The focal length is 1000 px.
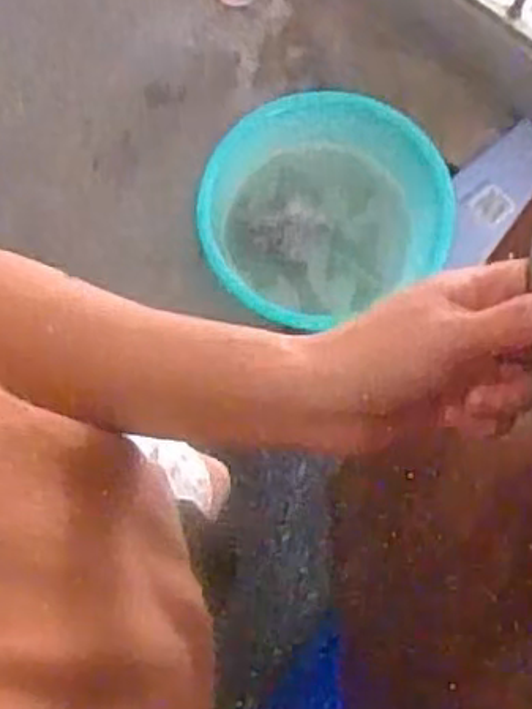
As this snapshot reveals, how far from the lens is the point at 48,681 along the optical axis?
0.366 m

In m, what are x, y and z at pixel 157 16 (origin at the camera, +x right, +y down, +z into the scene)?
(-0.204, -0.614, 1.906)

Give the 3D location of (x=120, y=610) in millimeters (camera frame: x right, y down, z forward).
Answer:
(-67, 118, 448)

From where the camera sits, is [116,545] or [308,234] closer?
[116,545]

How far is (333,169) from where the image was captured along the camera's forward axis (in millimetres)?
1598

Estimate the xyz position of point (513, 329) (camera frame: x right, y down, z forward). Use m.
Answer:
(0.106, -0.010, 0.444)

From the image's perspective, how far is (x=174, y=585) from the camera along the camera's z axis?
1.702 feet

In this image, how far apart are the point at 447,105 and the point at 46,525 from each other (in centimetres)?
152.9

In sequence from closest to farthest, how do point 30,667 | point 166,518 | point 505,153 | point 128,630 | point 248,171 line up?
point 30,667 < point 128,630 < point 166,518 < point 248,171 < point 505,153

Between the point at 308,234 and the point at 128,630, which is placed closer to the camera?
the point at 128,630

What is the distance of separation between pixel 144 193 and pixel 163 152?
0.090m

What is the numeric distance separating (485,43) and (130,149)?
2.166ft

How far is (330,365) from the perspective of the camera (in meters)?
0.461

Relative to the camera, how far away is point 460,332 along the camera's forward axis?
17.57 inches

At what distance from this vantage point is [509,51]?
5.357 ft

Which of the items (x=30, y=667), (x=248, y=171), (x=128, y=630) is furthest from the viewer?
(x=248, y=171)

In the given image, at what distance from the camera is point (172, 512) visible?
53.8cm

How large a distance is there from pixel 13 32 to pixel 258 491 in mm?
1656

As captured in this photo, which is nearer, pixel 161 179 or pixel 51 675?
pixel 51 675

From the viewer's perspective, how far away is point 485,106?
1742 mm

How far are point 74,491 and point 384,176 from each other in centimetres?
125.1

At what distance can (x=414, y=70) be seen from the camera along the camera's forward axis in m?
1.778
